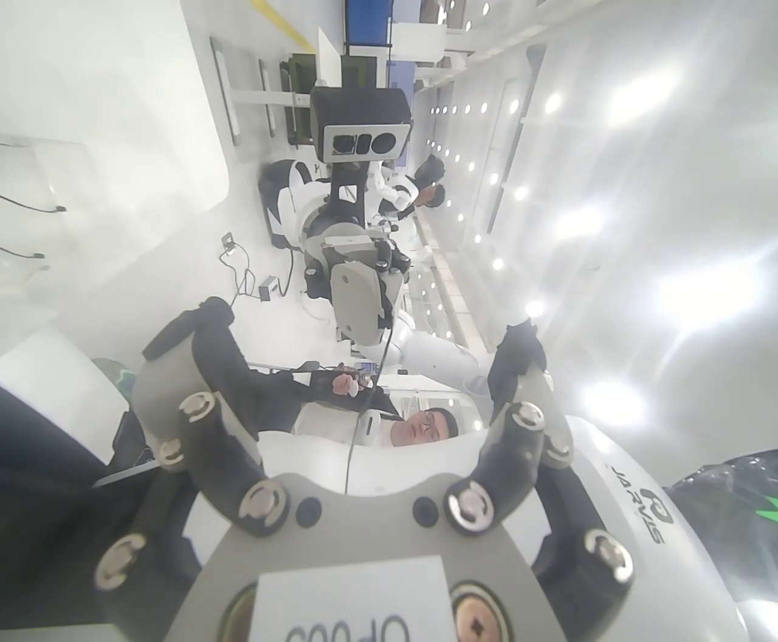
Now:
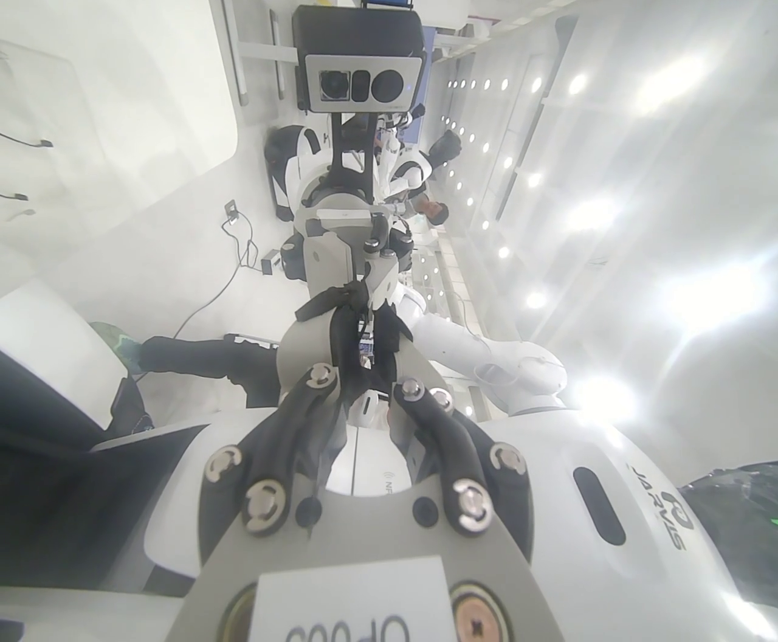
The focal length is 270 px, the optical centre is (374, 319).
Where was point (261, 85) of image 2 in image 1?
[253, 126]
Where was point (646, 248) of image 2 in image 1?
[635, 252]
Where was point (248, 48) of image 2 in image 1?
[240, 95]
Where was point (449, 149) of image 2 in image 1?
[433, 172]
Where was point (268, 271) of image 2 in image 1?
[266, 297]
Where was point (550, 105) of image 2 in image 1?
[529, 124]
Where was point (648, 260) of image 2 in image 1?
[639, 263]
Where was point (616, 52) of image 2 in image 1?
[584, 73]
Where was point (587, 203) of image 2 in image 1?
[573, 212]
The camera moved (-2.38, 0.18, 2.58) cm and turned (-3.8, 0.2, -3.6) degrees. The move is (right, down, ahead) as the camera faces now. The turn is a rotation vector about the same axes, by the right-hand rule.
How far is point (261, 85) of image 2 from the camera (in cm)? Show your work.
In image 1: (253, 126)
Lens distortion: small
Corrected for the turn = (253, 126) rotated by (3.8, -0.2, 3.6) degrees = (259, 89)
Disparity in y = 89 − 85 = 4 px, too small to triangulate
Depth by eye ≈ 178.6 cm
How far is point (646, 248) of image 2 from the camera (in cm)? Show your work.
In image 1: (635, 252)
Lens distortion: small
Corrected for the turn = (635, 252) rotated by (3.8, -0.2, 3.6) degrees = (642, 250)
Disparity in x = 642 − 646 = -4 px, too small to triangulate
Depth by eye ≈ 326.6 cm
